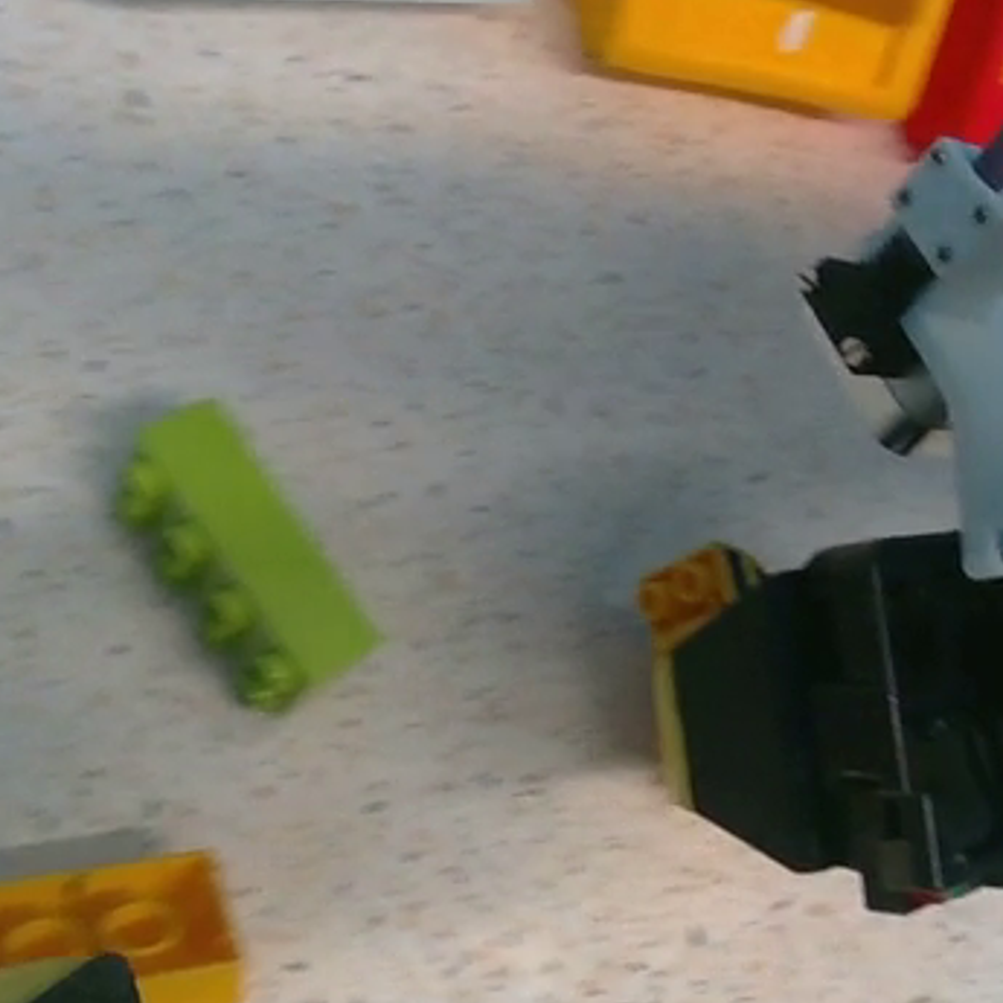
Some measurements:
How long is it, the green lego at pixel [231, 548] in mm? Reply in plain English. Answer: I'd say 64 millimeters.
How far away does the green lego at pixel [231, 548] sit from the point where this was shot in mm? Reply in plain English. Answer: 229 millimeters from the camera.
